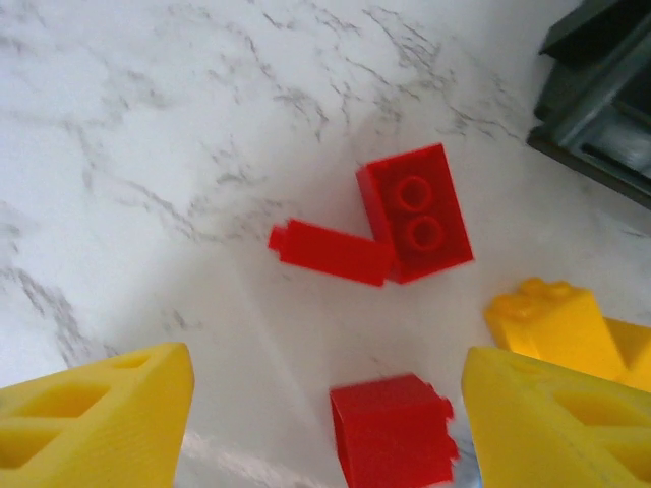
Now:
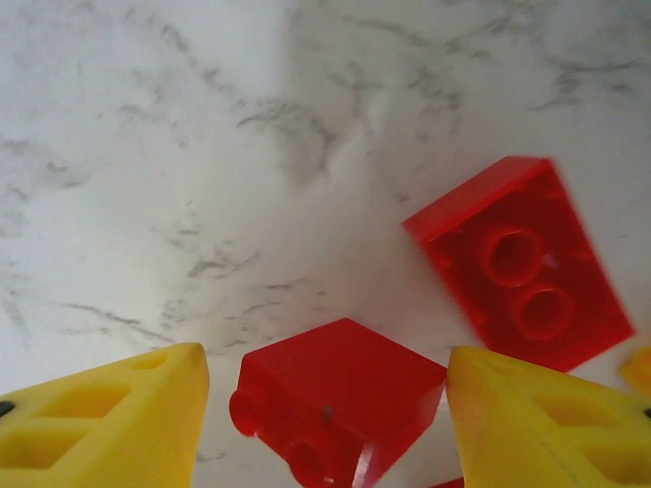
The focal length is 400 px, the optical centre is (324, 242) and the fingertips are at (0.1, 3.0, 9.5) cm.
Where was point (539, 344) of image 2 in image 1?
[422, 252]
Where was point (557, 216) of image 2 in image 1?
[441, 175]
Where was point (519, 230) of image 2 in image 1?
[419, 178]
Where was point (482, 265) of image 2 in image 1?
[396, 193]
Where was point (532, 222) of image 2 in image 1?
[427, 175]
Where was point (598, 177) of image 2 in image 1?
[473, 182]
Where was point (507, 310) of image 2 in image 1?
[405, 226]
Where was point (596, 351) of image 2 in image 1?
[452, 265]
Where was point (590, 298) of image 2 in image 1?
[452, 231]
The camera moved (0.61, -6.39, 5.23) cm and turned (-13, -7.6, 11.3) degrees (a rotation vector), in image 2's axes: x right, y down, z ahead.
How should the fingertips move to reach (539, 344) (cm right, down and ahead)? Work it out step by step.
Same point in image 1: (422, 252)
Lens distortion: small
With the camera's turn undone = (422, 252) rotated by (13, 7.6, -11.3) degrees = (475, 132)
Shift in y = 132 - 344 = -212 px
Pixels from centre = 132 - 242 = -110 px
Depth = (focal length · move down - pixels from centre · move ahead) / shift = (400 · (-6.39) - (-110) · 5.23) / (-212) = (-2556 - (-575.3)) / (-212) = -1980.7 / (-212) = 9.3 cm
Right of the camera = (x - centre x) · depth / focal length = (539 - 324) · 9.3 / 400 = 5.0 cm
Down from the camera = (y - centre y) · depth / focal length = (344 - 242) · 9.3 / 400 = 2.4 cm
From the fingertips = (right, down, depth) - fingertips = (5.0, 2.4, 9.3) - (0.1, 3.0, 9.5) = (4.9, -0.6, -0.2) cm
Between the fingers? maybe
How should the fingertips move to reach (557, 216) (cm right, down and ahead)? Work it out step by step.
Same point in image 1: (441, 175)
Lens distortion: small
With the camera's turn undone = (441, 175) rotated by (13, 7.6, -11.3) degrees = (485, 40)
Shift in y = 40 - 216 = -176 px
Pixels from centre = 40 - 242 = -202 px
Depth = (focal length · move down - pixels from centre · move ahead) / shift = (400 · (-6.39) - (-202) · 5.23) / (-176) = (-2556 - (-1056.46)) / (-176) = -1499.54 / (-176) = 8.5 cm
Right of the camera = (x - centre x) · depth / focal length = (557 - 324) · 8.5 / 400 = 5.0 cm
Down from the camera = (y - centre y) · depth / focal length = (216 - 242) · 8.5 / 400 = -0.6 cm
From the fingertips = (right, down, depth) - fingertips = (5.0, -0.6, 8.5) - (0.1, 3.0, 9.5) = (4.9, -3.6, -1.0) cm
Between the fingers? no
